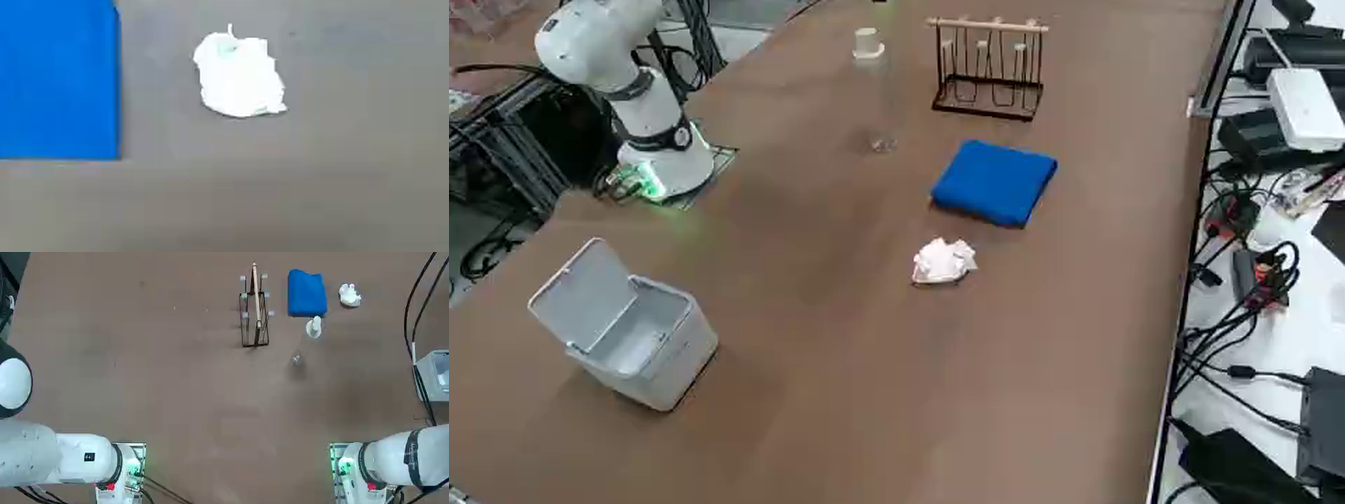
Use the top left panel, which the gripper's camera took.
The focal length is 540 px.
1. Could a parallel gripper set to 4 inches close around the tissue at [240, 74]? Answer in JSON.
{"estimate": true}
2. If I'm looking through this camera, how far away is the tissue at [240, 74] in inches? A rough figure will do. Answer in JSON.
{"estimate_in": 23}
